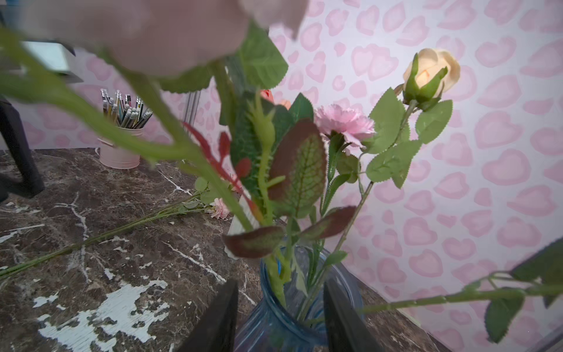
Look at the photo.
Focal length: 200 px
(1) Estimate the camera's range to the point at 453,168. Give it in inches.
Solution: I'd say 18.1 inches.
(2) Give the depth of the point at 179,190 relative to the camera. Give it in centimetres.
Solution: 57.3 centimetres, roughly.
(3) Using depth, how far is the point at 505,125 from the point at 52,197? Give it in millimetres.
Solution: About 940 millimetres apart.
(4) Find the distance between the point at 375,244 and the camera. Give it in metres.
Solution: 0.564 metres, roughly.
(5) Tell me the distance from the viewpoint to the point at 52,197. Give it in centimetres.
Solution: That's 39.4 centimetres.
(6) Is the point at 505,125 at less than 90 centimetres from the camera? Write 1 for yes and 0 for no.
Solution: 1
